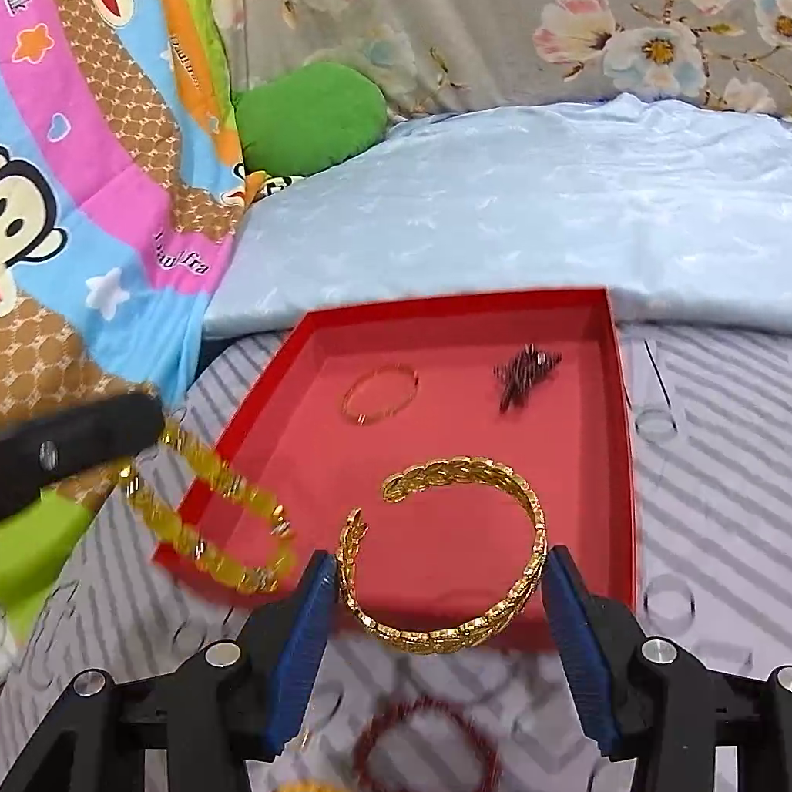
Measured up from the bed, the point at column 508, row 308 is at 3.2 cm.
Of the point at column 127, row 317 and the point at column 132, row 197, the point at column 132, row 197 is higher.
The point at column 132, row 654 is 0.0 cm above the bed.
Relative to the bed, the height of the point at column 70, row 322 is 12.0 cm.
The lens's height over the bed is 21.6 cm.
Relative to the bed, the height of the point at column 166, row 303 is 5.7 cm.
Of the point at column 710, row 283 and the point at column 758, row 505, the point at column 710, row 283 is higher.
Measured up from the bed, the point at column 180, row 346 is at 2.6 cm.
